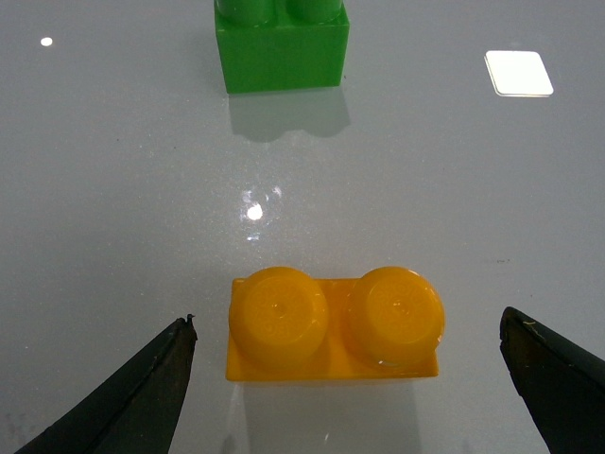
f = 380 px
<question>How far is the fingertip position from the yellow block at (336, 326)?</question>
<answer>0.007 meters</answer>
